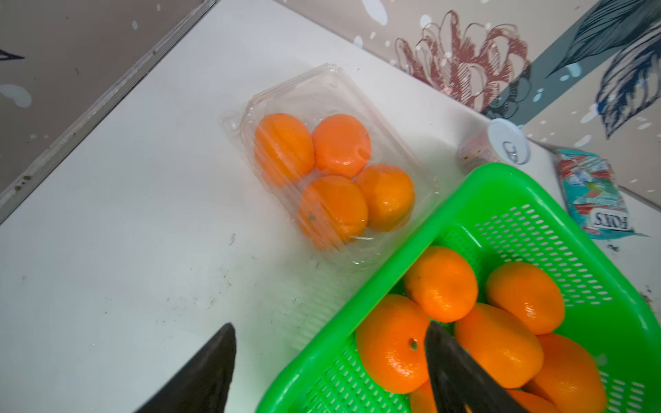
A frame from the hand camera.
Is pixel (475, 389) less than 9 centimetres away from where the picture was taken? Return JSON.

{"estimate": true}

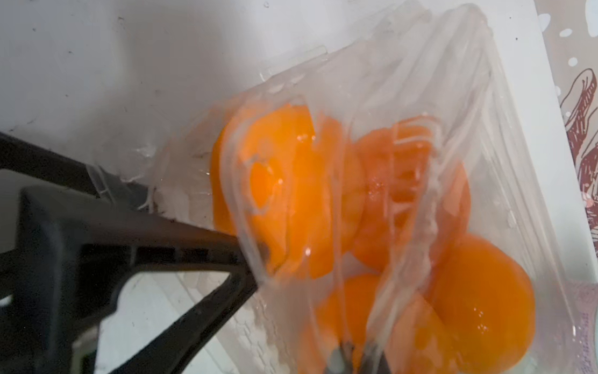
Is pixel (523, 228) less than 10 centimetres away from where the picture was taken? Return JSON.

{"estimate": false}

